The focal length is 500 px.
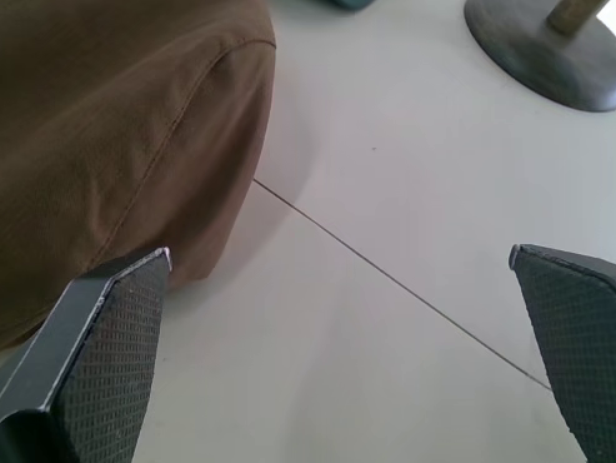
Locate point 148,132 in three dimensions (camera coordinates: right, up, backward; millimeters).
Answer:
(-58, 36, -175)

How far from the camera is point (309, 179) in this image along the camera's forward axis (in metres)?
0.283

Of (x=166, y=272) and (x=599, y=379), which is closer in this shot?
(x=599, y=379)

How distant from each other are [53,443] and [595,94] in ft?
1.543

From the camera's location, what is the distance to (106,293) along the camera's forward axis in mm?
70

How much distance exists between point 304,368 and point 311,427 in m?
0.025

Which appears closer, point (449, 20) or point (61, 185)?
point (61, 185)

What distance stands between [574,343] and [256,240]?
6.96 inches

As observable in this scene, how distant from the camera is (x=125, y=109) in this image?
0.171m

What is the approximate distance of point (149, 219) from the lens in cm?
18.2

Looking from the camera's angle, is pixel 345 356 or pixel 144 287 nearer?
pixel 144 287

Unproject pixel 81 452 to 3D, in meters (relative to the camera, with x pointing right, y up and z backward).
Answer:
(-0.028, -0.028, -0.059)

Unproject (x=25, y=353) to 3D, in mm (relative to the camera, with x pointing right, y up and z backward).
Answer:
(-37, -16, -61)

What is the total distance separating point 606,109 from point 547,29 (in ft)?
0.279

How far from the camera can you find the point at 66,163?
0.158 meters

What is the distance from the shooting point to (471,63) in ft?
1.352

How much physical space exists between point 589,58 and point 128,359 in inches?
18.94

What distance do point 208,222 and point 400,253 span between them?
0.114m

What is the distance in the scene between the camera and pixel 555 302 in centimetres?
9.1

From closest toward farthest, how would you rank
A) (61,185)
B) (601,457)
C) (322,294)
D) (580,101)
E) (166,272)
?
(601,457), (166,272), (61,185), (322,294), (580,101)

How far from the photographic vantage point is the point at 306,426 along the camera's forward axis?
0.199m

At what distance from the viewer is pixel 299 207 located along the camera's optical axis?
0.270 meters

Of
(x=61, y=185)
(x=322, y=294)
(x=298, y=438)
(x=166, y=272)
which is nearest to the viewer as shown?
(x=166, y=272)
